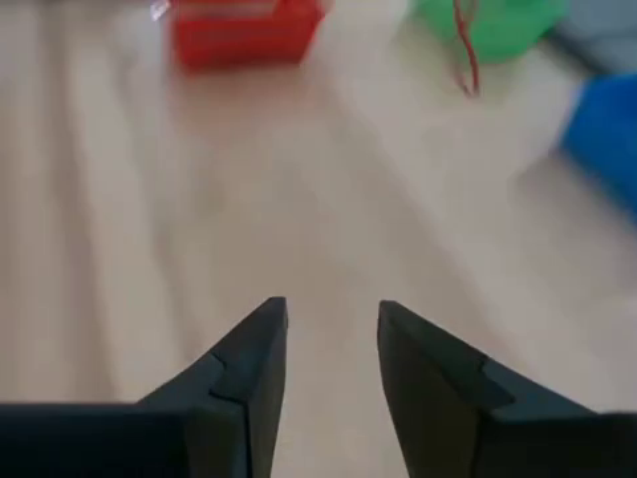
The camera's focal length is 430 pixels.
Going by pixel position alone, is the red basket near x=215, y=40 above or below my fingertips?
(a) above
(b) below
(a)
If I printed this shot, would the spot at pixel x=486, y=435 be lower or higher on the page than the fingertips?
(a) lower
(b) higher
(a)
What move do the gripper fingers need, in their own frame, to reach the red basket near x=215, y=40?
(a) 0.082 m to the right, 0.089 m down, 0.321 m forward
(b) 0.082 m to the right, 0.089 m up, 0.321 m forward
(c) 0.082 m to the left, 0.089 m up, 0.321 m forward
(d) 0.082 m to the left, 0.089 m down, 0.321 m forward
(c)
